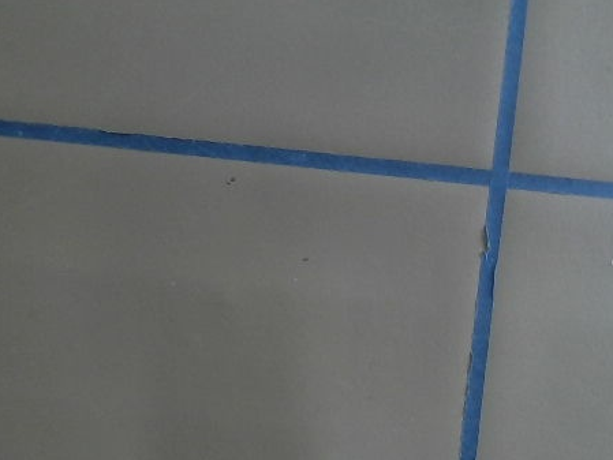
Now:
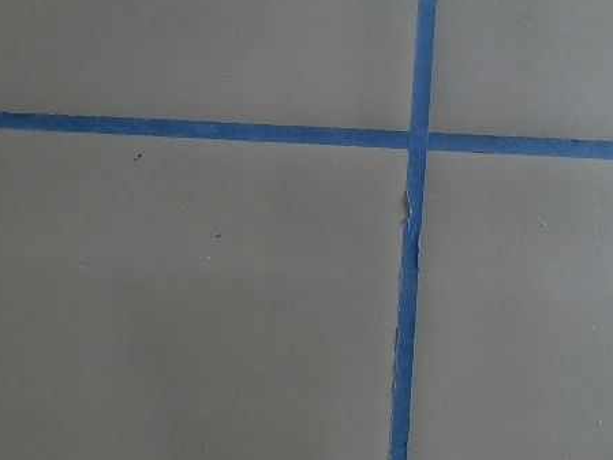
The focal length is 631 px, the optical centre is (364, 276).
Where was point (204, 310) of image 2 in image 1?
[289, 329]
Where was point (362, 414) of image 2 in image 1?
[434, 432]
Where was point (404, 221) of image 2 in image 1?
[482, 254]
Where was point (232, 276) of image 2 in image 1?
[318, 298]
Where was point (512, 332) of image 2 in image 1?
[577, 362]
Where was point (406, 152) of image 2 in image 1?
[486, 189]
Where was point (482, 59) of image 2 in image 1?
[563, 104]
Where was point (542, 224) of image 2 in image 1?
[610, 263]
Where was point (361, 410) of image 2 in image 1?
[433, 428]
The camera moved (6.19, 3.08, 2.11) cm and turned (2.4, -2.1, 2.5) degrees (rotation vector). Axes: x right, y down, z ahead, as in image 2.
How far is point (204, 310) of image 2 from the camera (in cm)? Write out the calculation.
In image 1: (289, 329)
Lens distortion: small
Without the rotation = (289, 329) rotated by (-2.4, 2.1, -2.5) degrees = (315, 358)
Disparity in x = 315 − 204 = 111 px
Pixels from centre = 315 − 364 = -49 px
Depth = (focal length × move right − pixels from centre × move ahead) ÷ disparity = (631 × 6.19 − (-49) × 2.11) ÷ 111 = (3905.89 − (-103.39)) ÷ 111 = 4009.28 ÷ 111 = 36.1 cm
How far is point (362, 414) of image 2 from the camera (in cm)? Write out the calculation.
In image 1: (434, 432)
Lens distortion: small
Without the rotation = (434, 432) rotated by (-2.4, 2.1, -2.5) degrees = (466, 457)
Disparity in x = 466 − 362 = 104 px
Pixels from centre = 466 − 364 = 102 px
Depth = (focal length × move right − pixels from centre × move ahead) ÷ disparity = (631 × 6.19 − 102 × 2.11) ÷ 104 = (3905.89 − 215.22) ÷ 104 = 3690.67 ÷ 104 = 35.5 cm
